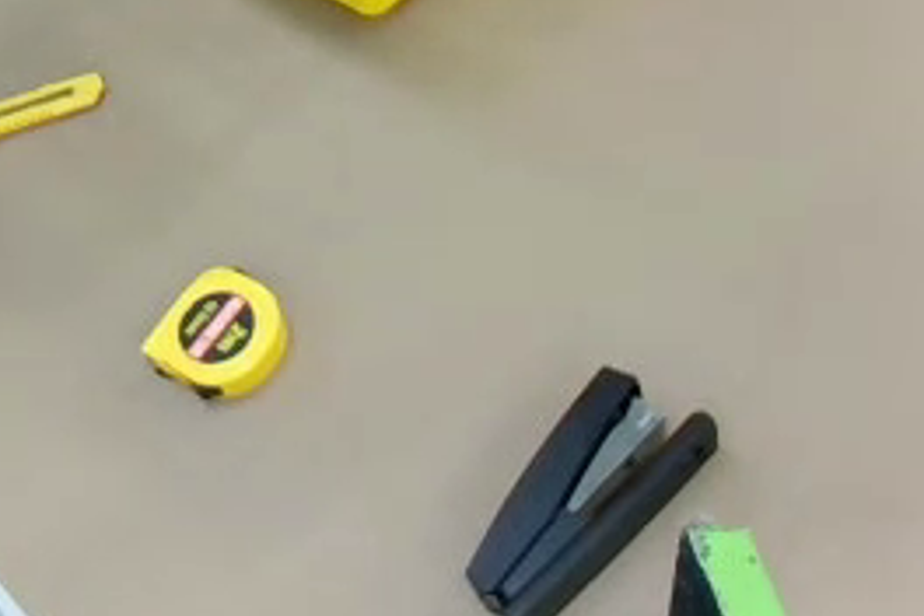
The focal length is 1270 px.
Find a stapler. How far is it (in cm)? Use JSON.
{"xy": [614, 463], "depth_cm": 51.1}
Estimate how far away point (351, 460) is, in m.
0.570
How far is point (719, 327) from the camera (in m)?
0.555
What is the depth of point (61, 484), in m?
0.604
